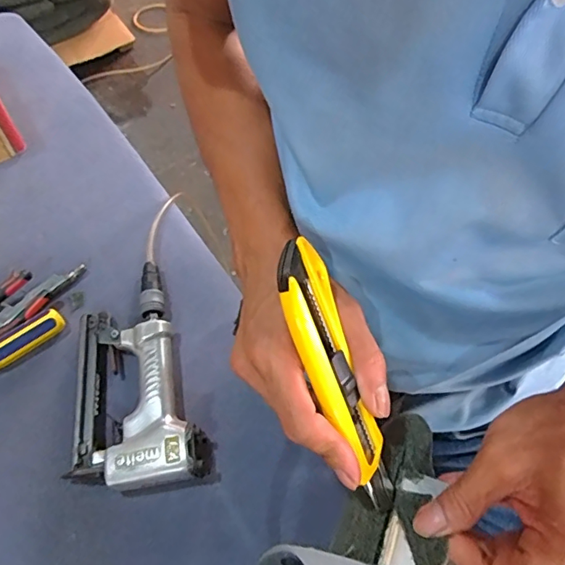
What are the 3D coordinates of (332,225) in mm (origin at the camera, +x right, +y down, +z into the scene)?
(30, -34, 298)

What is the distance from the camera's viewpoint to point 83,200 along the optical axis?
0.685m

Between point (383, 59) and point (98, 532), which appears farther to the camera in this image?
point (98, 532)

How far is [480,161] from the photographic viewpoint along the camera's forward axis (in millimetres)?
237

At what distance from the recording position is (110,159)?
72.3 centimetres

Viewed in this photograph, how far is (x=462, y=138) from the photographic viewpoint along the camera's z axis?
232 mm

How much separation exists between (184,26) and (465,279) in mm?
265

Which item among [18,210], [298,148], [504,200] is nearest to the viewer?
[504,200]

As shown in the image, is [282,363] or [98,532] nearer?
[282,363]

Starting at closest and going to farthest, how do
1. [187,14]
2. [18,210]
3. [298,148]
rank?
[298,148] < [187,14] < [18,210]

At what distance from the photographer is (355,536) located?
290 mm

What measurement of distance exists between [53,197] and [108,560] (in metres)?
0.465

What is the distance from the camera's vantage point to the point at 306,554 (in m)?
0.312

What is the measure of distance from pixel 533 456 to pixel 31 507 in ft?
1.496

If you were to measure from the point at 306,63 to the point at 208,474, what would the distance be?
1.319 feet

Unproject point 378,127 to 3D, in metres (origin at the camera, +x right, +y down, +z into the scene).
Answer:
(0.047, -0.076, 0.241)

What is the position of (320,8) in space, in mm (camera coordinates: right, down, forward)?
(16, -118, 212)

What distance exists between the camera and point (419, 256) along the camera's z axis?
0.917 feet

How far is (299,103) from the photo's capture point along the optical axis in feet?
0.837

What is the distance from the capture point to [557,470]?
0.240 metres

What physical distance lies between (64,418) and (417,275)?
1.359 feet

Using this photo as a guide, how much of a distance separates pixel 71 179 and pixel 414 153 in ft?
1.940

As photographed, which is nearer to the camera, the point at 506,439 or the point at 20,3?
the point at 506,439
